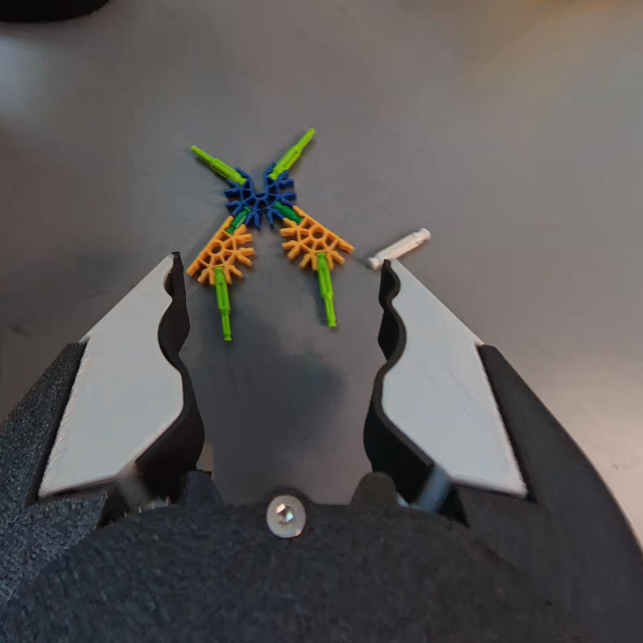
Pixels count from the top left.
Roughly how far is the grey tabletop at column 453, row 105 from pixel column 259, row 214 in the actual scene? The distance is about 125 millimetres.
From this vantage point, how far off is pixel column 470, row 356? That's 92 millimetres.
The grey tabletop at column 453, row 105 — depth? About 193 millimetres.
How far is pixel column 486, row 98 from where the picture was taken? 194 millimetres from the camera.
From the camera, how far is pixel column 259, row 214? 177 millimetres or so.
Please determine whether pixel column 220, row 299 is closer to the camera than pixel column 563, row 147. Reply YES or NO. YES.
